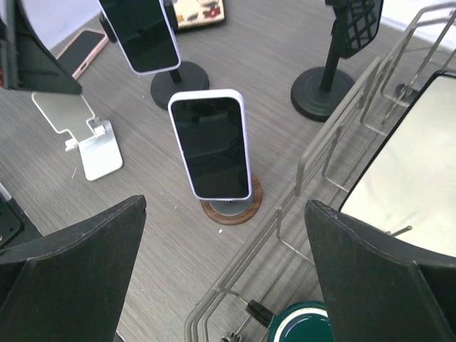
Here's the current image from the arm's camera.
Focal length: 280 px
Q: which is closer to the gripper's fingertips, the brown stand at (233, 217) or the black round-base stand at (190, 78)? give the object's name.
A: The brown stand.
Q: Is the gripper to the right or left of the dish rack at (273, 261) in the image?
A: Left.
Q: Hey, can you tell me whether the phone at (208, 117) is to the left of the gripper? Yes or no?
A: Yes.
Q: Which vertical direction in the frame gets the brown stand at (233, 217) over to the phone?
A: Up.
